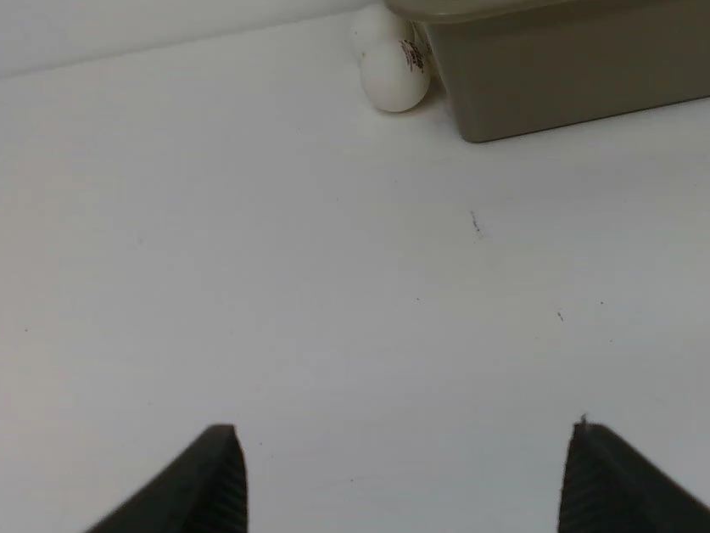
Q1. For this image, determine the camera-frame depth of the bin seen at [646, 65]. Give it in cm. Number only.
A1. 38.7

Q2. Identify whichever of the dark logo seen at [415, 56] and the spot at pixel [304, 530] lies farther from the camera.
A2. dark logo seen at [415, 56]

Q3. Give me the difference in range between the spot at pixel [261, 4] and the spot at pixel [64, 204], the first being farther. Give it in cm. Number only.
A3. 11.6

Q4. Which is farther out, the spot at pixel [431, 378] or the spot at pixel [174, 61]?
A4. spot at pixel [174, 61]

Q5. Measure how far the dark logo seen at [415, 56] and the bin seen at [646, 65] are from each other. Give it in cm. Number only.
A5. 12.8

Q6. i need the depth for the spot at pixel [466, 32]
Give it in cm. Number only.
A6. 35.4

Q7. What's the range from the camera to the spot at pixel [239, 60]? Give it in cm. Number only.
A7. 53.6

